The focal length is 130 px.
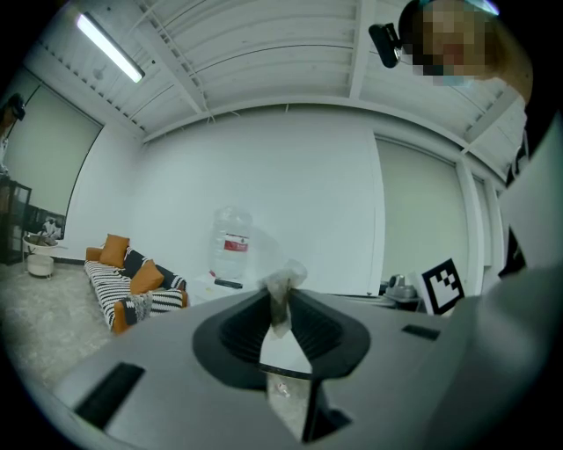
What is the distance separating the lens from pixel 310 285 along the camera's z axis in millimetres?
884

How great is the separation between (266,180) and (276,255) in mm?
629

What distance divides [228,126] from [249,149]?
60.2cm

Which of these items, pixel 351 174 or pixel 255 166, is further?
pixel 255 166

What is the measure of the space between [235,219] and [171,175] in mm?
1415

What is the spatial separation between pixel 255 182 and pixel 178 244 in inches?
39.92

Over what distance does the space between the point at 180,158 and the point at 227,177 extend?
0.955 meters

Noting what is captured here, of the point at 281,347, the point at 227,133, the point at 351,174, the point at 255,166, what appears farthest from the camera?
the point at 227,133

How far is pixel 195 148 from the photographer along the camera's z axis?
139.5cm

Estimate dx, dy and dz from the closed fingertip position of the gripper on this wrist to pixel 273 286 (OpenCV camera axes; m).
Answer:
(-0.015, 0.001, 0.000)

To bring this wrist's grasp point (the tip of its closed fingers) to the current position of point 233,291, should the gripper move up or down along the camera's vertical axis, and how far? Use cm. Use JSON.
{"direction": "down", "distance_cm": 32.9}

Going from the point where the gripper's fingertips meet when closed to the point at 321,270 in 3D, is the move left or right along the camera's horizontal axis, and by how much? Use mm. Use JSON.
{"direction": "right", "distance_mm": 280}

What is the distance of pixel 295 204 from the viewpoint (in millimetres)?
1020

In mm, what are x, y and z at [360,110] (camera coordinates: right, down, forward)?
(916, -1319, 1113)

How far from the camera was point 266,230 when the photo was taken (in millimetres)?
1020

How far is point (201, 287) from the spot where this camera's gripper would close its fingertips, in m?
0.822

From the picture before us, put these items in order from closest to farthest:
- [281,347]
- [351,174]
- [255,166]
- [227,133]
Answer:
[281,347] < [351,174] < [255,166] < [227,133]

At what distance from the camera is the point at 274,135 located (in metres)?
1.200

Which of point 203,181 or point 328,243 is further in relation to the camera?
point 203,181

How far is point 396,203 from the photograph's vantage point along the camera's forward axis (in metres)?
1.029

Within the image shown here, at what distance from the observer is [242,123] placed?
1331 millimetres

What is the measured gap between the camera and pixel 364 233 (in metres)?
0.887

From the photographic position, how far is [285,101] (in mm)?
1118

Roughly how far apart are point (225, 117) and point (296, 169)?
1350mm

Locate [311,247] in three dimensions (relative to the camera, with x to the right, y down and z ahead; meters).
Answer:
(0.223, 0.169, 0.935)

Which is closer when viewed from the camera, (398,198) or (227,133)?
(398,198)

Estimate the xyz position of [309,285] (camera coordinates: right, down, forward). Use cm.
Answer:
(20.1, 43.7, 88.6)
